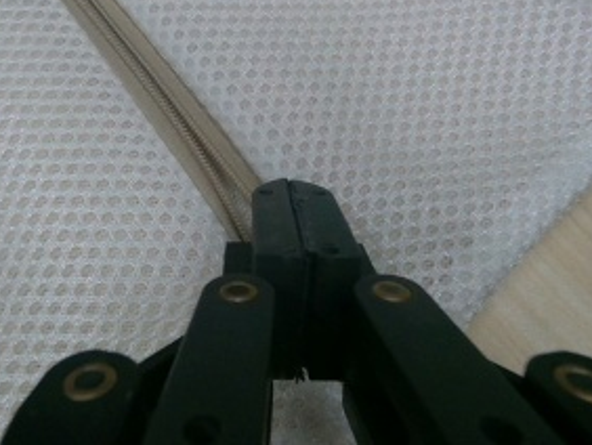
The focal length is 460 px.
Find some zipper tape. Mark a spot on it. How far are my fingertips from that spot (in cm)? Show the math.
Where the fingertips would meet: at (284, 227), depth: about 11.2 cm
Zipper tape: at (150, 99), depth: about 12.4 cm
Ahead = object depth - fingertip depth = 12.4 - 11.2 = 1.2 cm
Right of the fingertips: about -3.6 cm
Down from the fingertips: about -3.4 cm
Straight-line distance = sqrt(ahead^2 + right^2 + down^2) = sqrt(1.2^2 + (-3.6)^2 + (-3.4)^2) = 5.1 cm
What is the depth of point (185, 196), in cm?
11.4
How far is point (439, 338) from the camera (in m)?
0.057
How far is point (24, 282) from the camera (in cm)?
11.0
